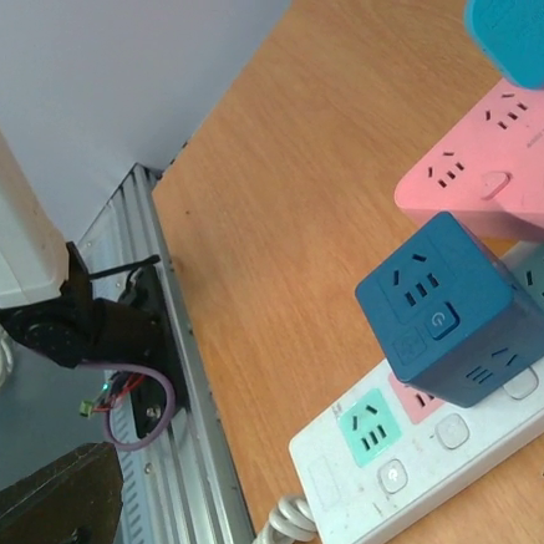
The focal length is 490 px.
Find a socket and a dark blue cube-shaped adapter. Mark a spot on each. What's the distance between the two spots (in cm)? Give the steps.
Socket: at (519, 168), depth ≈ 23.3 cm
Dark blue cube-shaped adapter: at (458, 329), depth ≈ 19.3 cm
Offset in the image plane ≈ 8.4 cm
Depth offset = 23.3 − 19.3 = 4.0 cm
Distance = √(offset in the image plane² + depth offset²) = √(8.4² + 4.0²) = 9.3 cm
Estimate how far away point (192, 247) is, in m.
0.533
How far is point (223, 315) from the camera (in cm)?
45.5
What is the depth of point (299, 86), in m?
0.493
